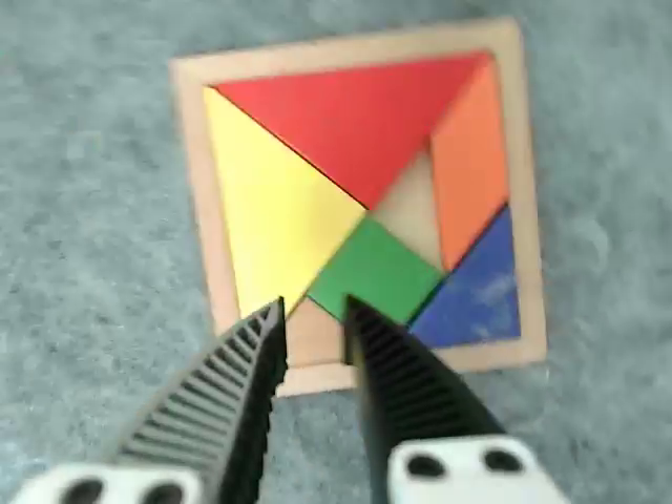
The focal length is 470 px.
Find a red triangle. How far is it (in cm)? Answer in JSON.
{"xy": [358, 123], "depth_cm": 16.4}
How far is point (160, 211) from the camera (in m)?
0.174
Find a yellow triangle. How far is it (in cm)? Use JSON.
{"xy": [288, 217], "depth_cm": 16.6}
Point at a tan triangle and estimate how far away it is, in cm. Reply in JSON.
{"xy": [406, 210], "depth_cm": 17.5}
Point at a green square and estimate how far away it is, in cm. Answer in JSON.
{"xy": [372, 268], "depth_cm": 17.0}
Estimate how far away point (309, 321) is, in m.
0.173
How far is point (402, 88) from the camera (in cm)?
16.4
